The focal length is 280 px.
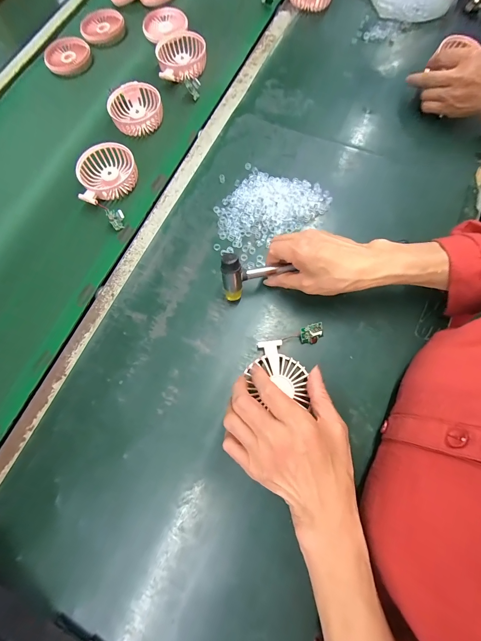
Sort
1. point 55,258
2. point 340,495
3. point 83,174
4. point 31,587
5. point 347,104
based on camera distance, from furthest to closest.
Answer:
point 55,258, point 347,104, point 83,174, point 31,587, point 340,495

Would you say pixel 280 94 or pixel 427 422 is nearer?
pixel 427 422

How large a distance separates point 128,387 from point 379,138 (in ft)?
1.752

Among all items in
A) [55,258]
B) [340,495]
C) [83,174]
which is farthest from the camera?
[55,258]

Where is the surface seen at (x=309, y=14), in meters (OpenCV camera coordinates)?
(0.133, -0.598, 0.554)

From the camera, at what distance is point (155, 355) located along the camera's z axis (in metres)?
0.357

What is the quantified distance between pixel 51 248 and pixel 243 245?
399mm

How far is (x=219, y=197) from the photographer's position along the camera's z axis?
0.427 meters

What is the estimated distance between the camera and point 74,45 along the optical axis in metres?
0.532

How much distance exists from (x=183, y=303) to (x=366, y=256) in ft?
0.750

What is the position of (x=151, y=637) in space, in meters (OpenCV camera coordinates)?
(-0.089, 0.313, 0.270)

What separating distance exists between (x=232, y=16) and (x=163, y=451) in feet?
2.687

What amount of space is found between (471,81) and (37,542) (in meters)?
0.793

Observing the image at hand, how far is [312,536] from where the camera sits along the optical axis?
24.0cm

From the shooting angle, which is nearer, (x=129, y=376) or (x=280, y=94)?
(x=129, y=376)

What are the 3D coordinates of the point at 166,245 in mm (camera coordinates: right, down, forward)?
(-108, -108, 400)

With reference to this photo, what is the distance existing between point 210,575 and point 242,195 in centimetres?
47.0

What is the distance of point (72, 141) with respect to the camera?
1.665 feet

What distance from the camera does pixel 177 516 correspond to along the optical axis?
304 millimetres

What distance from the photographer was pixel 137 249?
404 millimetres

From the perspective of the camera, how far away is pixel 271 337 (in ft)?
1.186

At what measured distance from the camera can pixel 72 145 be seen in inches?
20.11
